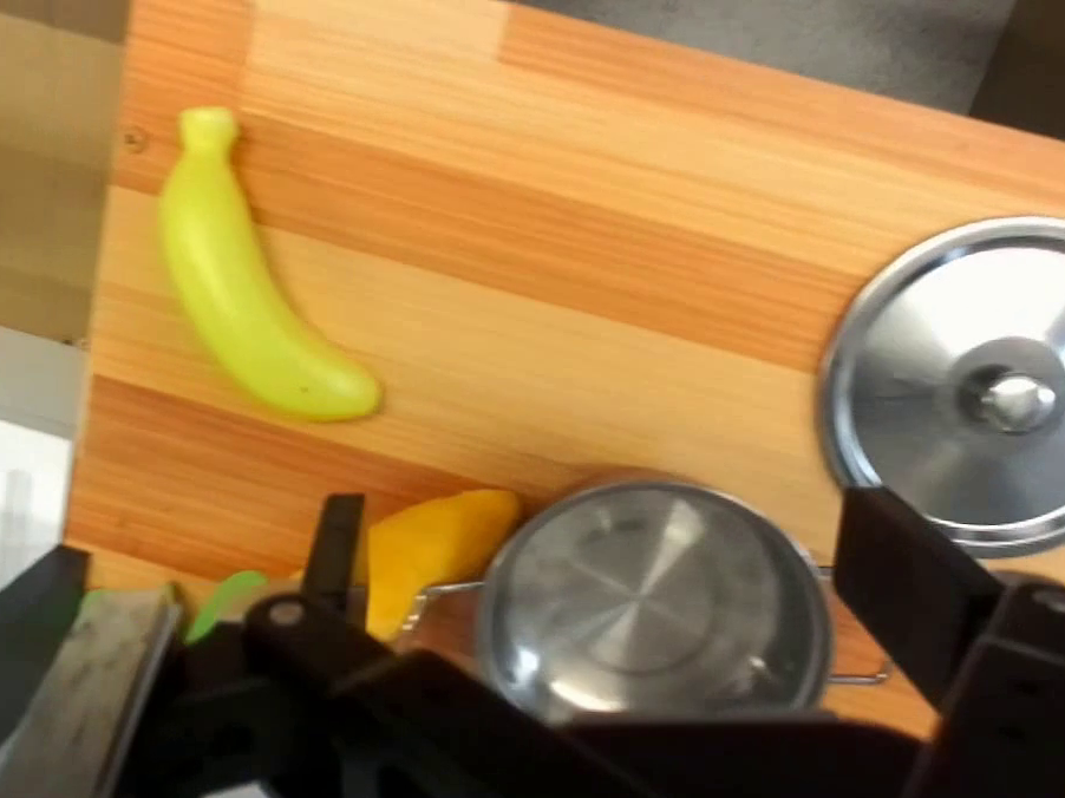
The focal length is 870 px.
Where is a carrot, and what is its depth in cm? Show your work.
Location: (438, 536)
Edges: (404, 509), (458, 582)
Apparent size = sqrt((458 - 404)^2 + (582 - 509)^2) = 91 px
Actual size: about 2.7 cm
Distance = focal length * actual size / apparent size = 870 * 2.7 / 91 = 25.8 cm
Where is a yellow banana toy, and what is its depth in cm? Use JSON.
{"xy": [229, 266], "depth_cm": 24.1}
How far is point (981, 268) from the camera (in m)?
0.240
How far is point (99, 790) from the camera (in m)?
0.083
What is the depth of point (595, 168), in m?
0.247
